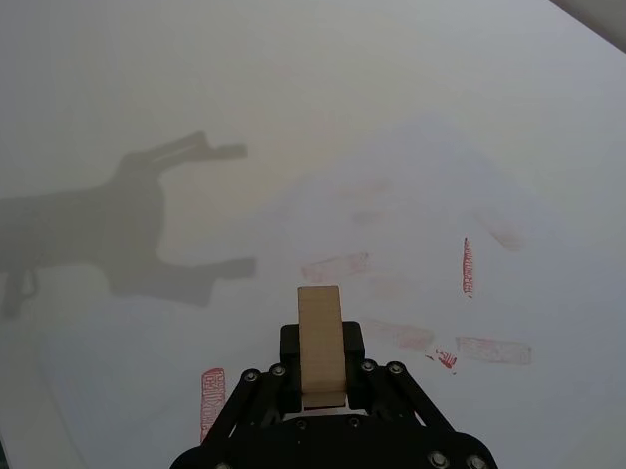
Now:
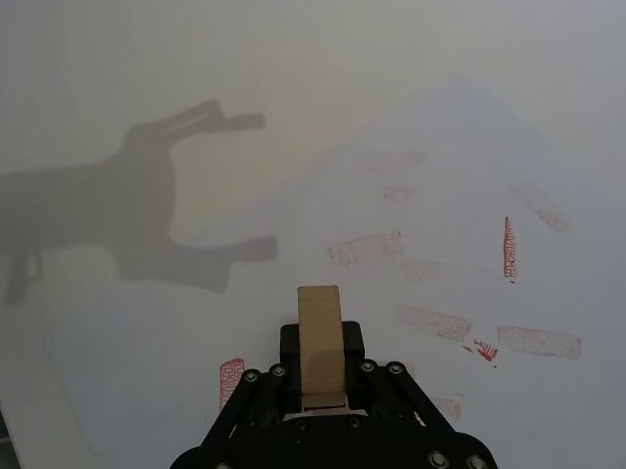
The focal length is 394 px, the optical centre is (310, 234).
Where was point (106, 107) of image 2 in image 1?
[101, 137]
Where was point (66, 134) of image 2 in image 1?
[64, 163]
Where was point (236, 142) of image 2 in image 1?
[221, 170]
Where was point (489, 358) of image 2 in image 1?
[449, 366]
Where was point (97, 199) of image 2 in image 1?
[90, 222]
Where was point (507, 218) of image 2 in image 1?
[466, 239]
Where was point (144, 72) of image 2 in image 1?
[137, 106]
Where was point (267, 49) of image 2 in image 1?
[251, 86]
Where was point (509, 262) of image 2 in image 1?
[468, 278]
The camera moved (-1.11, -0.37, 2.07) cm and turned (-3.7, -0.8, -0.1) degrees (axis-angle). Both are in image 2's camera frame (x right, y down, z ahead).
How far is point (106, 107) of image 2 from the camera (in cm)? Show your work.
Same point in image 1: (101, 137)
Lens distortion: small
Corrected for the turn = (101, 137) rotated by (3.7, 0.8, 0.1) degrees = (104, 110)
Disparity in y = 110 - 107 = 3 px, too small to triangulate
Depth ~ 26.6 cm
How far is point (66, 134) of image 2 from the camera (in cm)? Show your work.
Same point in image 1: (64, 163)
Lens distortion: small
Corrected for the turn = (64, 163) rotated by (3.7, 0.8, 0.1) degrees = (68, 137)
Disparity in y = 137 - 134 = 3 px, too small to triangulate
Depth ~ 26.0 cm
